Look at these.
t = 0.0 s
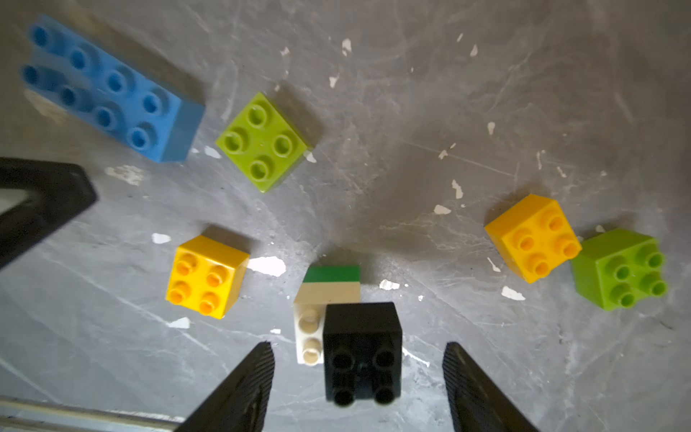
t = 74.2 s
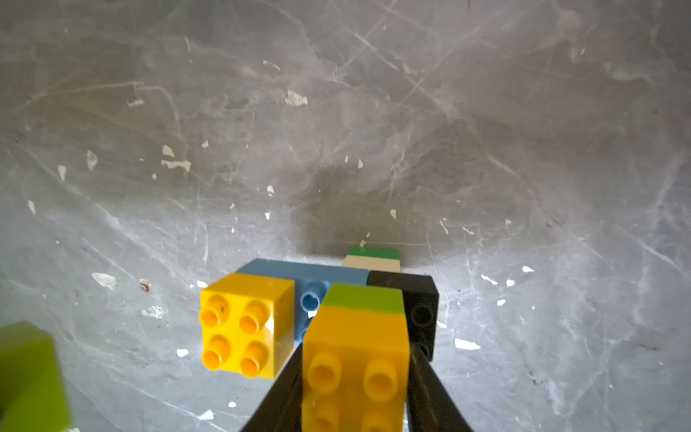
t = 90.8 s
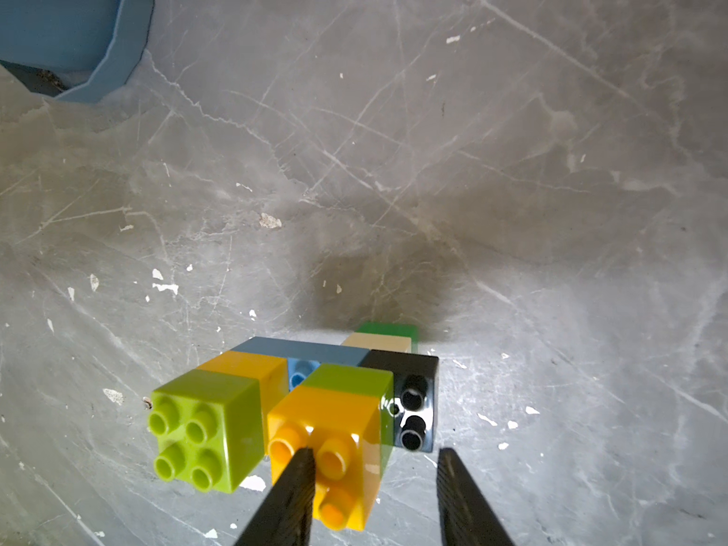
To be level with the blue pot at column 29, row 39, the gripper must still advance 5 inches.
